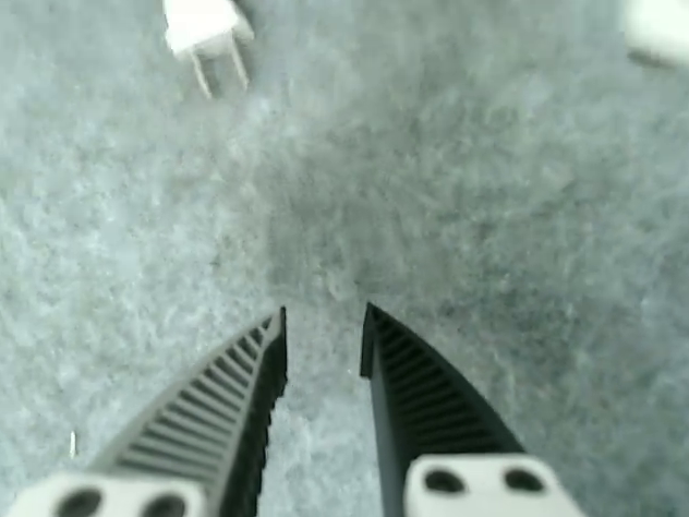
Quick one: depth of the loose white two-prong plug seen at x=204, y=28 (centimetres)? Digits only.
Answer:
12.3
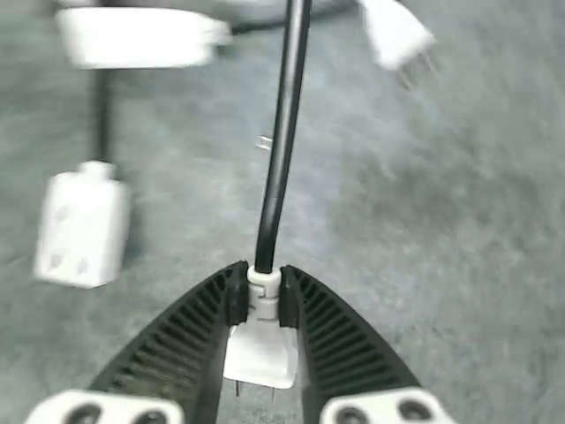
Quick one: depth of the surface at x=522, y=408 (centimetres)? Digits only.
Answer:
21.9
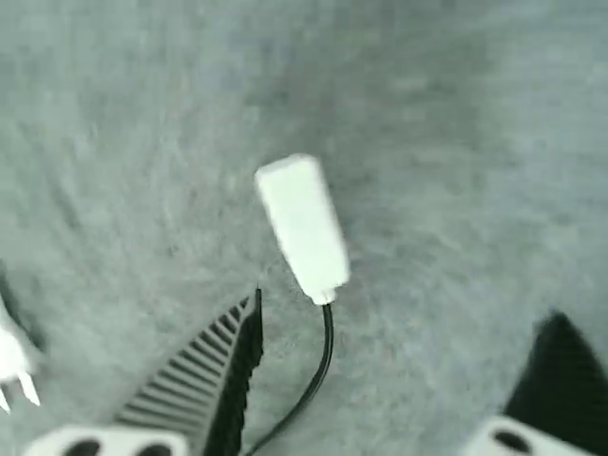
Quick one: depth of the surface at x=116, y=289 (centimetres)? Digits only.
Answer:
16.7
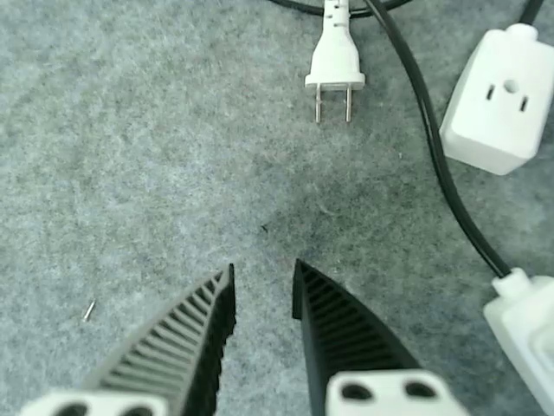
Quick one: depth of the surface at x=83, y=397 (centimetres)? Digits only.
Answer:
7.1
